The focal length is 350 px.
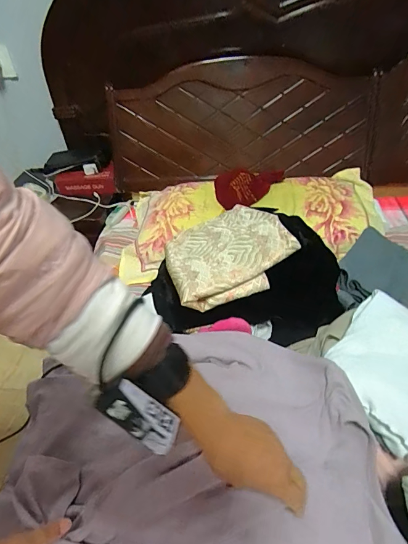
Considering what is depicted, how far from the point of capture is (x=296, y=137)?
1.132 m

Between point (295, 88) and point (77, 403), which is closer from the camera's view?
point (77, 403)

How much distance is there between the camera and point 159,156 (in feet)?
3.779

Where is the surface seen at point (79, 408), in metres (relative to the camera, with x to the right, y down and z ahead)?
(-0.198, 0.216, 0.559)

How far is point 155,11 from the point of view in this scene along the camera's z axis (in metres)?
0.890

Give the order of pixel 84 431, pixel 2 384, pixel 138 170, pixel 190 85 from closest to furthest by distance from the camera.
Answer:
pixel 84 431 < pixel 190 85 < pixel 138 170 < pixel 2 384

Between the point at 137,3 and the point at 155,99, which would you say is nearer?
the point at 137,3

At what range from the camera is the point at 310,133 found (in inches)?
44.17

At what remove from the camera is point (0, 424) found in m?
1.196

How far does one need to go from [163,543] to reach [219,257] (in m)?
0.448

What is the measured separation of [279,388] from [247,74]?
896mm

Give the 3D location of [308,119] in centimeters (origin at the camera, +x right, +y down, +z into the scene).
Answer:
(33.0, -48.1, 111.0)

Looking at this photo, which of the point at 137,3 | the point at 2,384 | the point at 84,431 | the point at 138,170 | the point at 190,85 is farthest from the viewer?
the point at 2,384

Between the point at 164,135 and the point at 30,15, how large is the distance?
0.526 m

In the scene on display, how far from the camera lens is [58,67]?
3.774ft

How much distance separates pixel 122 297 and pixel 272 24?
41.70 inches

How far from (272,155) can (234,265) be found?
2.057 ft

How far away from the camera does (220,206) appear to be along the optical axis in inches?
38.81

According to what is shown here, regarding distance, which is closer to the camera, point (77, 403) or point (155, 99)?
point (77, 403)

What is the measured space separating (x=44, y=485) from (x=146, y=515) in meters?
0.169

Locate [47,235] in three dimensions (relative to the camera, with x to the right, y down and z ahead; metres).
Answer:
(-0.115, -0.027, 0.260)

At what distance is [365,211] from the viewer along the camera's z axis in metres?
0.918

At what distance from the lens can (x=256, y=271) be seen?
25.27 inches
